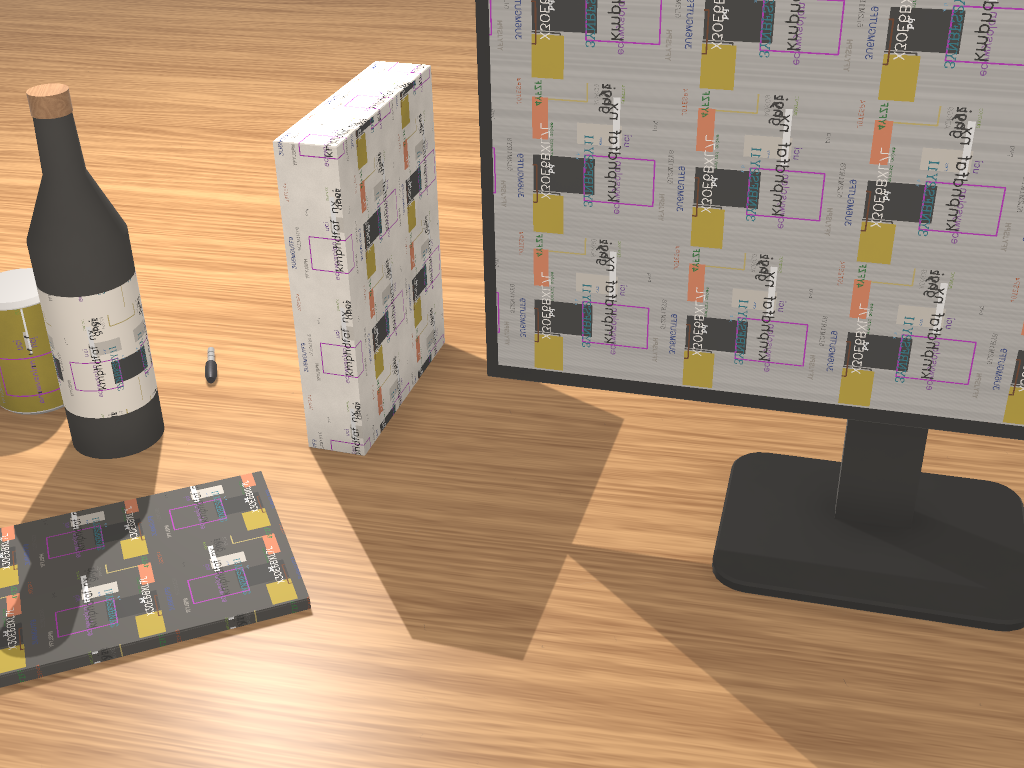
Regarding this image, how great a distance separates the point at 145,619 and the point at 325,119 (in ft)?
1.276

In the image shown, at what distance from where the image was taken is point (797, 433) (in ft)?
3.562

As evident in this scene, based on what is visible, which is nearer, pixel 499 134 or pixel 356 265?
pixel 499 134

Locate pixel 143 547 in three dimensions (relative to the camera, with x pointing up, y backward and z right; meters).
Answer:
(-0.120, -0.954, -0.271)

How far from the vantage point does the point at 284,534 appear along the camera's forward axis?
3.163 feet

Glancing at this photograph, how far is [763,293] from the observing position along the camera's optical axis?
879 millimetres

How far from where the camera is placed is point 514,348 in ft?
3.125

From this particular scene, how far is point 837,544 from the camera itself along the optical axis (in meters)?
0.941

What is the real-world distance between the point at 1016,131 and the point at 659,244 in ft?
0.768

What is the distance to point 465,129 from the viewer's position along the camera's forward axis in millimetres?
1734

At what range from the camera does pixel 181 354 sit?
1.220 meters

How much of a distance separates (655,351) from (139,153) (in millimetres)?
994

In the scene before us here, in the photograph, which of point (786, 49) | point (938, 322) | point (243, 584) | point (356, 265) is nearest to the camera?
point (786, 49)

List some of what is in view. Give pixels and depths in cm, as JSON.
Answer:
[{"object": "monitor", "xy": [780, 261], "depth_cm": 86.4}, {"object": "bottle", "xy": [89, 294], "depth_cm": 99.5}]

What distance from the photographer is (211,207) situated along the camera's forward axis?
1521 millimetres

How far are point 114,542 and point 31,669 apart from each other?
5.27 inches

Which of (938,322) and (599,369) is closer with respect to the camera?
(938,322)

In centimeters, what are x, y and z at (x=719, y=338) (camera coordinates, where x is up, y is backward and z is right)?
(3.2, -90.5, 14.5)
